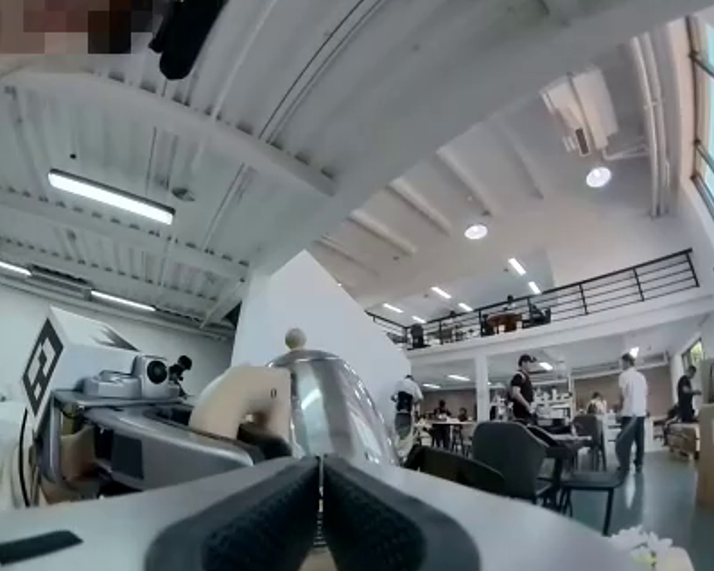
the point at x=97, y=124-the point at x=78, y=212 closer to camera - the point at x=97, y=124
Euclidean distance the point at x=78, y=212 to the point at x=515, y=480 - 474 cm
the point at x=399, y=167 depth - 178 cm
